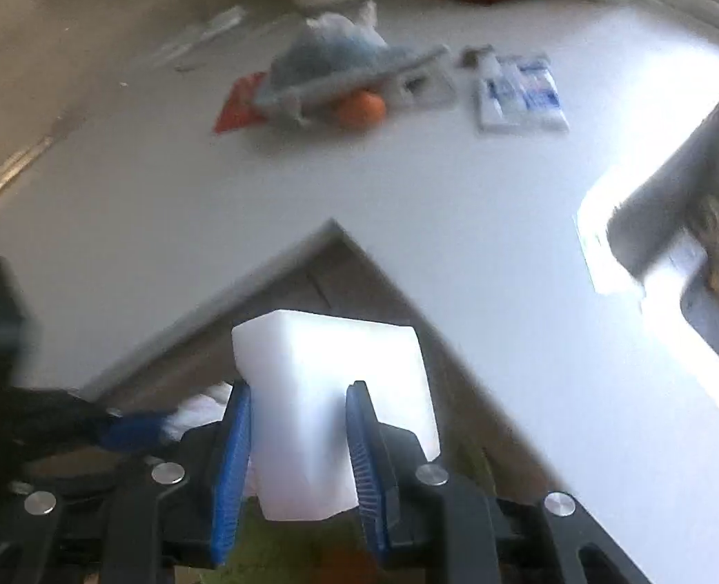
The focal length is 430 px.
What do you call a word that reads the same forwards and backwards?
A palindrome.
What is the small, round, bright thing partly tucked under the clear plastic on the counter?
It looks like an orange fruit.
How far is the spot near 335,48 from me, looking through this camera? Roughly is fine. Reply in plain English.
Looks like 0.33 m.
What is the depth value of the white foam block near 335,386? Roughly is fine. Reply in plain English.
Maybe 0.13 m.
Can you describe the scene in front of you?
My gripper's blue-lined jaws are around a smooth white block-like object, near the corner of a pale countertop. Farther back on the counter are a plastic bag or wrapping with something orange and something red beside it, and a small blue-and-white packet. Bright light glares off the counter on the right, near a dark, rounded object.
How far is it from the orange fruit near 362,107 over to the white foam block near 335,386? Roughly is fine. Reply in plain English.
Roughly 0.24 m in a straight line.
